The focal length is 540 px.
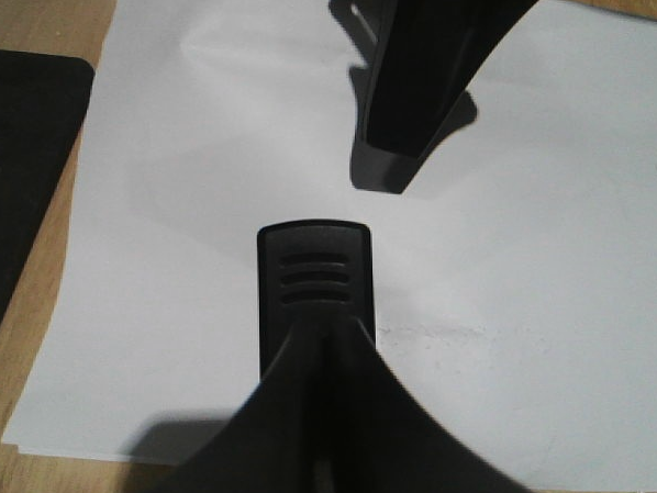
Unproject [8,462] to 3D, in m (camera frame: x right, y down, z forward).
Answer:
(-0.120, 0.081, 0.208)

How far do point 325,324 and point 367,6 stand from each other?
230 millimetres

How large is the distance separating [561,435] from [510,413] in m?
0.02

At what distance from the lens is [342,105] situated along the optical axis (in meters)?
0.27

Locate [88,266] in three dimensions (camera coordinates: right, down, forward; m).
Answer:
(-0.105, 0.009, 0.238)

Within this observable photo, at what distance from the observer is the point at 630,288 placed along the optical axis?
223 millimetres

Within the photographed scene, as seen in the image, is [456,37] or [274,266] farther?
[456,37]

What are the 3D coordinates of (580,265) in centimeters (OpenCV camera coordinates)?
(10.4, 0.8, 22.8)

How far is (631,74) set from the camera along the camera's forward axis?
0.869 feet

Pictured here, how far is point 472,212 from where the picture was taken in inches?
9.45

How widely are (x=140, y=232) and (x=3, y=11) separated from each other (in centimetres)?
17.2

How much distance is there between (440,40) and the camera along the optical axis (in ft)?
0.56

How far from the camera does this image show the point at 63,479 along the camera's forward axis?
20.6 centimetres

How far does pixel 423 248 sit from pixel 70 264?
6.06 inches

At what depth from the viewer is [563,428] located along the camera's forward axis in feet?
0.67

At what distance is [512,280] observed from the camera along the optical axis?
22.7 cm

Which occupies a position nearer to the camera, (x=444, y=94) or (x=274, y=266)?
(x=274, y=266)

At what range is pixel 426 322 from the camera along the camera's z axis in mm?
223

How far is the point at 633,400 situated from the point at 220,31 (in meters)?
0.26

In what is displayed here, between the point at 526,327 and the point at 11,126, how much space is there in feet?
0.83

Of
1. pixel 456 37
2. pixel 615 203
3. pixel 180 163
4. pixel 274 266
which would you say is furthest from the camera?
pixel 180 163

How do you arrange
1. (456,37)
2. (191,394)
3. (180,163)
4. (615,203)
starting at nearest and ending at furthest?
(456,37)
(191,394)
(615,203)
(180,163)
